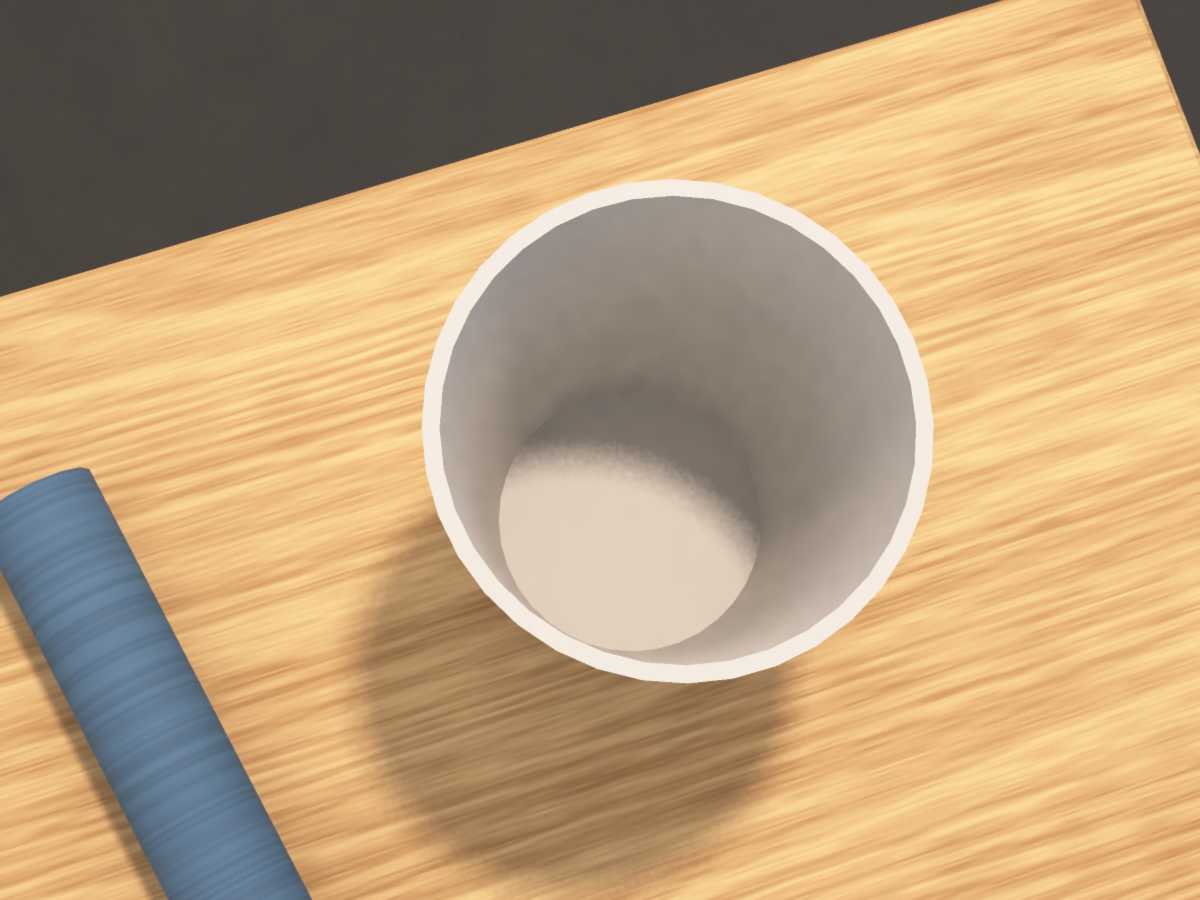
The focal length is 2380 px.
Query: Is it the cup at pixel <677, 431> or the spot at <484, 571> that's farther from the camera?
Result: cup at pixel <677, 431>
Query: What's the 3D distance the cup at pixel <677, 431> to the spot at <601, 642> (millimetres)? Digits only.
Result: 48
Query: Does the camera see the spot at <838, 345> from a shorter distance than the spot at <955, 70>? Answer yes or no.
Result: yes
Query: Does the gap between the lens and the spot at <574, 296> exceed 860 mm? Answer yes or no.
Result: no
Query: How far does the spot at <750, 664> lie from the point of view of this shot (millimetres)? Digits only.
Result: 400
